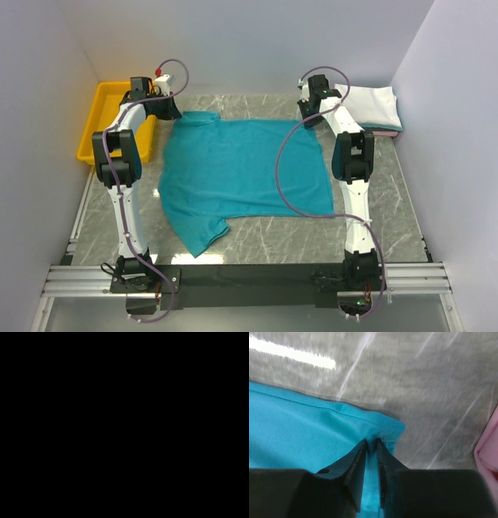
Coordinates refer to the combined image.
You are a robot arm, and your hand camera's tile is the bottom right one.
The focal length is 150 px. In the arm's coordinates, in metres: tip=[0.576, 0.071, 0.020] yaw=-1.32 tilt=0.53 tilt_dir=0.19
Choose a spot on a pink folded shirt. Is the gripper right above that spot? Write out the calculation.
Pink folded shirt: at (488, 448)
Where the gripper would land: (371, 442)
Gap right in the image ≈ 0.109 m
Gap up in the image ≈ -0.001 m
Image right, in the arm's axes = (cos(yaw), sin(yaw)) = (cos(-1.32), sin(-1.32)) = (0.248, -0.969)
Image up, in the arm's axes = (-sin(yaw), cos(yaw)) = (0.969, 0.248)
Move = gap right · image right + gap up · image up = 0.109 · (0.248, -0.969) + (-0.001) · (0.969, 0.248) = (0.026, -0.106) m
New position = tip + move = (0.576, 0.071) + (0.026, -0.106) = (0.602, -0.035) m
Distance to move = √(0.026² + (-0.106)²) = 0.109 m
Lined up (within 0.02 m)? 0.109 ≥ 0.02, so no
